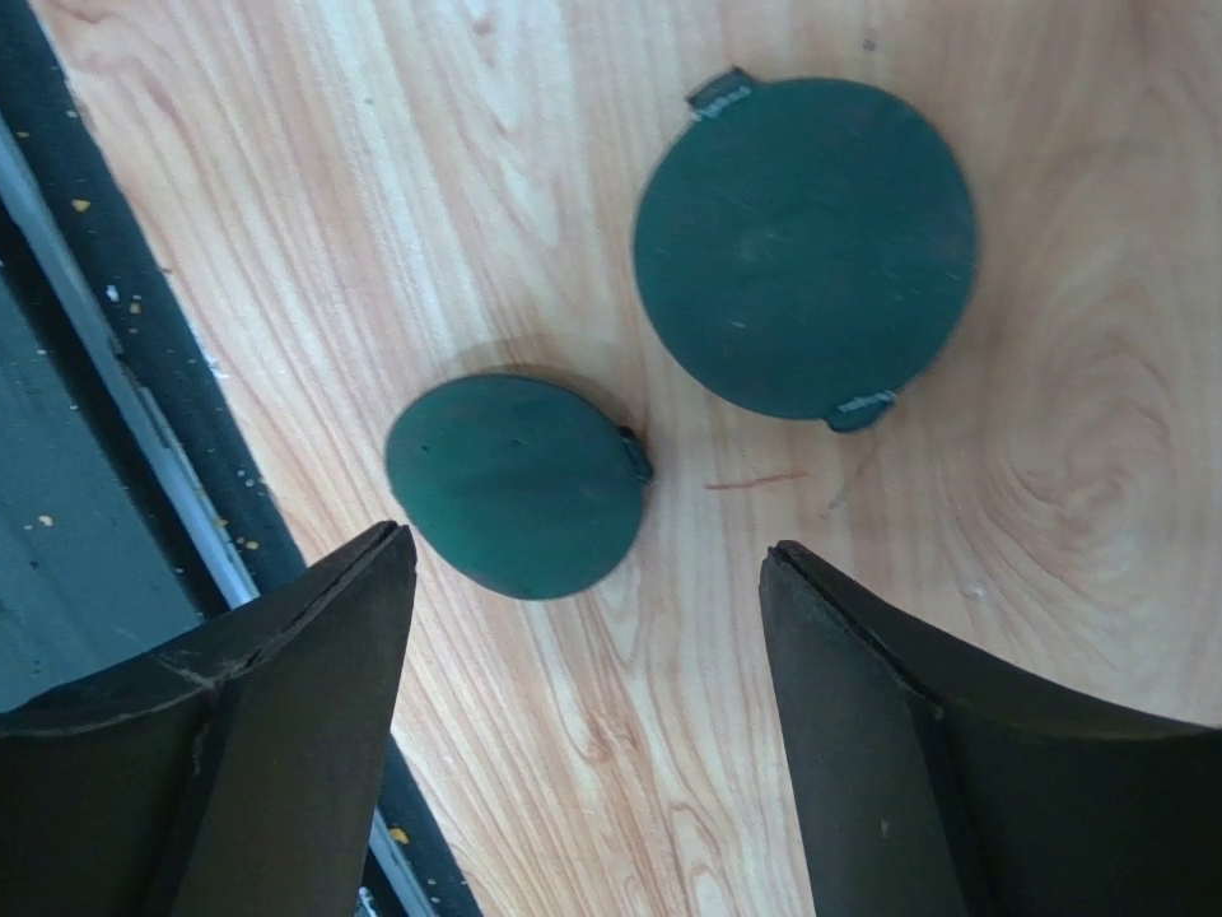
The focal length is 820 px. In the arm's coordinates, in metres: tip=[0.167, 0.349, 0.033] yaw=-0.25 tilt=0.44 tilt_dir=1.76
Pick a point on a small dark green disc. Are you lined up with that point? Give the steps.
Small dark green disc: pixel (517, 483)
Going straight down, the gripper lands at: (598, 516)
Error right in the picture ≈ -0.015 m
Error up in the picture ≈ 0.006 m
Picture right, in the arm's axes = (cos(yaw), sin(yaw)) = (cos(-0.25), sin(-0.25)) = (0.969, -0.247)
Picture up, in the arm's axes = (-sin(yaw), cos(yaw)) = (0.247, 0.969)
Move = error right × picture right + error up × picture up = -0.015 × (0.969, -0.247) + 0.006 × (0.247, 0.969) = (-0.013, 0.010) m
Target = tip + move = (0.167, 0.349) + (-0.013, 0.010) = (0.154, 0.359) m
Distance to move = √((-0.013)² + 0.010²) = 0.016 m
Lined up (within 0.02 m)? 0.016 < 0.02, so yes
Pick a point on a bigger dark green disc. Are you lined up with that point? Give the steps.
Bigger dark green disc: pixel (805, 246)
Going straight down, the gripper lands at: (598, 516)
Error right in the picture ≈ 0.034 m
Error up in the picture ≈ 0.054 m
Picture right, in the arm's axes = (cos(yaw), sin(yaw)) = (cos(-0.25), sin(-0.25)) = (0.969, -0.247)
Picture up, in the arm's axes = (-sin(yaw), cos(yaw)) = (0.247, 0.969)
Move = error right × picture right + error up × picture up = 0.034 × (0.969, -0.247) + 0.054 × (0.247, 0.969) = (0.046, 0.044) m
Target = tip + move = (0.167, 0.349) + (0.046, 0.044) = (0.213, 0.393) m
Distance to move = √(0.046² + 0.044²) = 0.064 m
Lined up (within 0.02 m)? 0.064 ≥ 0.02, so no
